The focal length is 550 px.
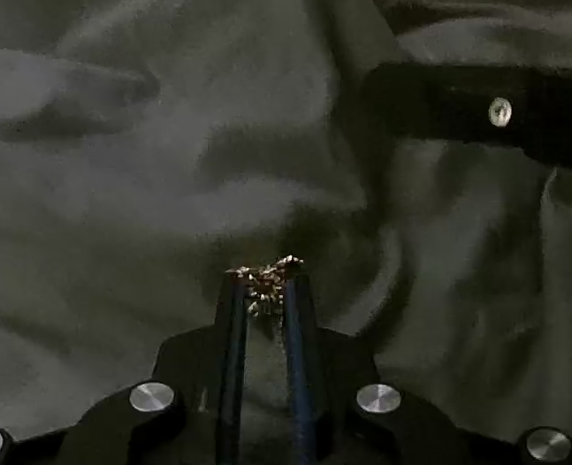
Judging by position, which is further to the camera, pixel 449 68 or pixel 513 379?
pixel 513 379

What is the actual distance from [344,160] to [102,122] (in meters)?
0.076

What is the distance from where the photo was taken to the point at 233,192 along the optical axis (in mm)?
159

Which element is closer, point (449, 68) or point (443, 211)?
point (449, 68)

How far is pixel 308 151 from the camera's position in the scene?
164mm

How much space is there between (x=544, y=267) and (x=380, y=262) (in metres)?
0.060

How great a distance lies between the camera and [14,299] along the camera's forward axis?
0.447ft

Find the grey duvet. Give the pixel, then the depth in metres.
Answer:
[7,20], 0.167 metres

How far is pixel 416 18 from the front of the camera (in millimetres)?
205

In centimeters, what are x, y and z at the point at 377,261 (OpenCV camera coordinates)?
(2.7, 0.9, 16.3)

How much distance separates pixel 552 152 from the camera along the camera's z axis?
3.80 inches

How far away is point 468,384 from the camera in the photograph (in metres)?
0.147

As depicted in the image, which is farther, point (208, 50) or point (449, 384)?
point (208, 50)

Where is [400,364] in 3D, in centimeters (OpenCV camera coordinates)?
(3.2, 3.8, 14.9)

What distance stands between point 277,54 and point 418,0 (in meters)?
0.080

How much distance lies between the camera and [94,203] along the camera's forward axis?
15.2 cm

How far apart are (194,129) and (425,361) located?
0.319 ft

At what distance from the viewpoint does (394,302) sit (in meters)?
0.158

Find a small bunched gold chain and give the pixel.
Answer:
(270, 271)
